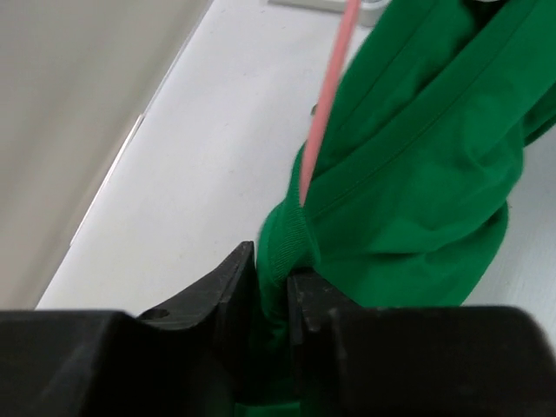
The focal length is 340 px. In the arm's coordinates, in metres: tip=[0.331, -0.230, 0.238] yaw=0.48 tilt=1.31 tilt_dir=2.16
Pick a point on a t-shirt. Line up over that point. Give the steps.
T-shirt: pixel (417, 166)
Where the gripper would land: (357, 309)
Error right in the image ~ 0.066 m
Error up in the image ~ 0.036 m
Image right, in the arm's axes = (cos(yaw), sin(yaw)) = (cos(0.48), sin(0.48)) = (0.887, 0.462)
Image up, in the arm's axes = (-sin(yaw), cos(yaw)) = (-0.462, 0.887)
Move = error right * image right + error up * image up = 0.066 * (0.887, 0.462) + 0.036 * (-0.462, 0.887) = (0.042, 0.062) m
Target = tip + move = (0.331, -0.230) + (0.042, 0.062) = (0.373, -0.168) m
Distance to move = sqrt(0.042**2 + 0.062**2) = 0.075 m
Lined up before the move (within 0.02 m)? 0.075 >= 0.02, so no
